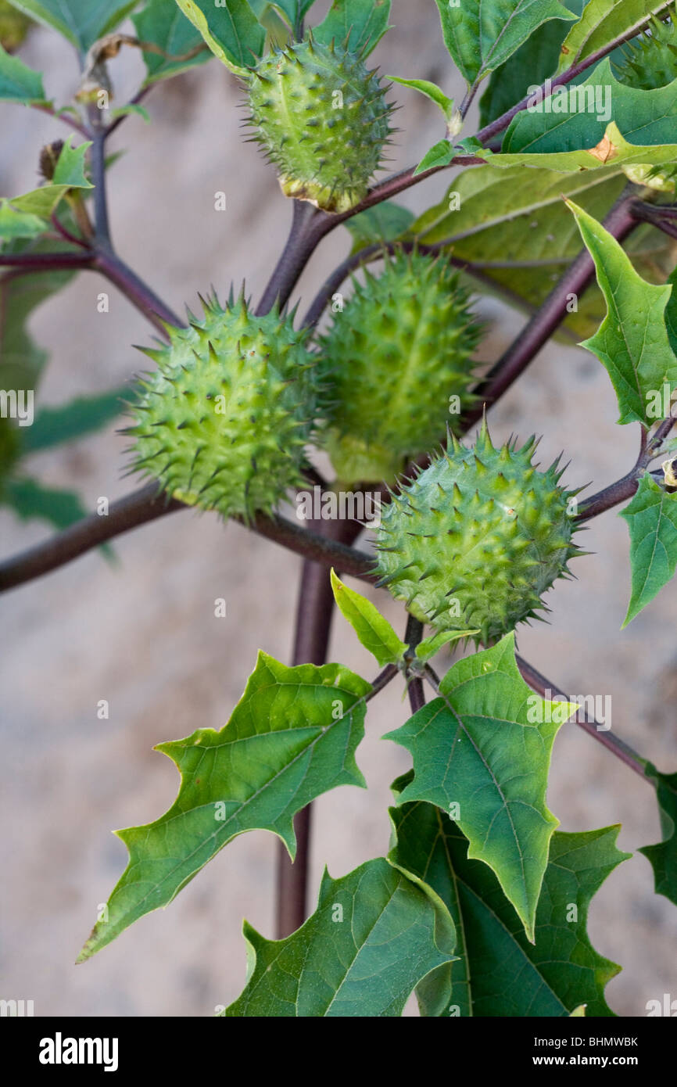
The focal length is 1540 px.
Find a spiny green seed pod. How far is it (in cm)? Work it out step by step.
Pixel: (395, 365)
Edge pixels: (361, 478), (432, 256)
Apparent size = sqrt((432 - 361)**2 + (478 - 256)**2) = 233 px
Actual size ~ 4.7 cm
Depth = focal length * actual size / apparent size = 1540 * 4.7 / 233 = 31.1 cm
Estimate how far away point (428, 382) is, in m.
0.308
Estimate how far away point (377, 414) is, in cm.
31.0
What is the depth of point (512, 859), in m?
0.247
